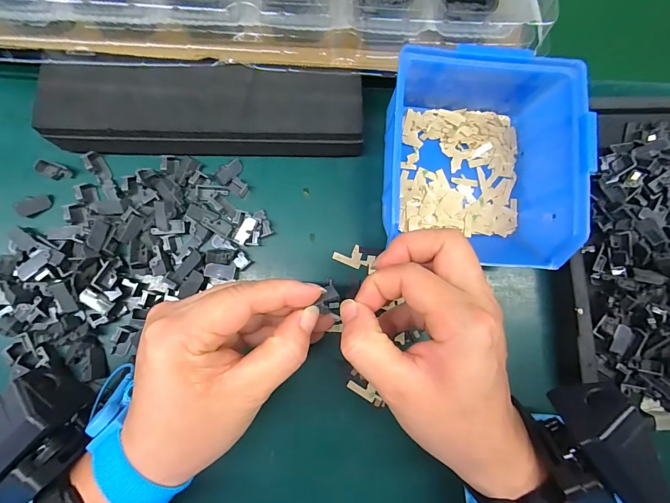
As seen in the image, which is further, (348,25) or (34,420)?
(348,25)

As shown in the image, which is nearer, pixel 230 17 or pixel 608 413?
pixel 608 413

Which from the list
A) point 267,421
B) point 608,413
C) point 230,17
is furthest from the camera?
point 267,421

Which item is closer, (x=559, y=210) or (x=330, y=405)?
(x=559, y=210)

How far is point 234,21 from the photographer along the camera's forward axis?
0.221m

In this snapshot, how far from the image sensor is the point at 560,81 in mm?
228

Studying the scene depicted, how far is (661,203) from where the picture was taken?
25.9 cm

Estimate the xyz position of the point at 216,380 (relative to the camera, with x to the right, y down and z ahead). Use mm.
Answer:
(-54, 59, 157)

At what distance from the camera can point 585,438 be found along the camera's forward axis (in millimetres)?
150

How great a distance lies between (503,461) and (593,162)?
179 millimetres

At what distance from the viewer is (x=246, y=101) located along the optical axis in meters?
0.240

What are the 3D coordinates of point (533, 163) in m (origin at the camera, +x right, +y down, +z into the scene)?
(0.149, -0.066, 0.259)

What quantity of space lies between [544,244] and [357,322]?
6.10 inches

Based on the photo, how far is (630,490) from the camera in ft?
0.509

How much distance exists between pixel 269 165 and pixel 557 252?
0.213 m

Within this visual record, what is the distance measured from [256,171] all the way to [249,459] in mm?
210

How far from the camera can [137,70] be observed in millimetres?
241

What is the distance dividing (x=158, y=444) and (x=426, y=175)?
9.35 inches

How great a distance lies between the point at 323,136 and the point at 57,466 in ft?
0.763

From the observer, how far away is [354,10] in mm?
226

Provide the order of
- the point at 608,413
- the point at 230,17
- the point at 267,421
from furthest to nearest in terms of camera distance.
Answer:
1. the point at 267,421
2. the point at 230,17
3. the point at 608,413

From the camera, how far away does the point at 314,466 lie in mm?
249

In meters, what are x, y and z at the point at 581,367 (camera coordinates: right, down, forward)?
(0.177, 0.083, 0.247)
